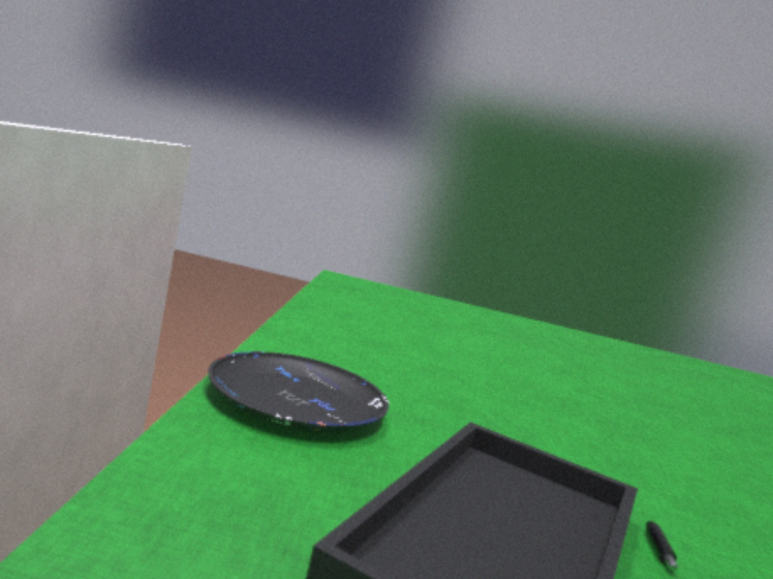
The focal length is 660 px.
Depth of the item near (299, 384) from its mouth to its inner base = 0.01 m
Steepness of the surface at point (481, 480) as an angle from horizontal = 0°
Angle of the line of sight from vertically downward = 80°
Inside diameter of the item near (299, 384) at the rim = 0.14 m
